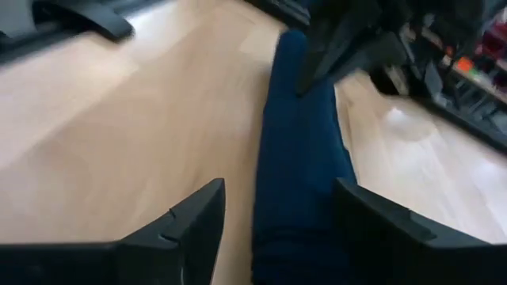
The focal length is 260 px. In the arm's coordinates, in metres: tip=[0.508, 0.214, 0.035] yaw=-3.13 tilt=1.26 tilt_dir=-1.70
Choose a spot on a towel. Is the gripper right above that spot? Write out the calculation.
Towel: pixel (301, 175)
Where the gripper would land: (244, 231)
Gap right in the image ~ 0.016 m
Gap up in the image ~ 0.018 m
Image right, in the arm's axes = (cos(yaw), sin(yaw)) = (cos(-3.13), sin(-3.13)) = (-1.000, -0.012)
Image up, in the arm's axes = (-sin(yaw), cos(yaw)) = (0.012, -1.000)
Move = gap right * image right + gap up * image up = 0.016 * (-1.000, -0.012) + 0.018 * (0.012, -1.000) = (-0.016, -0.018) m
Goal = tip + move = (0.508, 0.214) + (-0.016, -0.018) = (0.492, 0.196) m
Distance to move = sqrt((-0.016)**2 + (-0.018)**2) = 0.024 m
Lined up (within 0.02 m)? 0.024 >= 0.02, so no
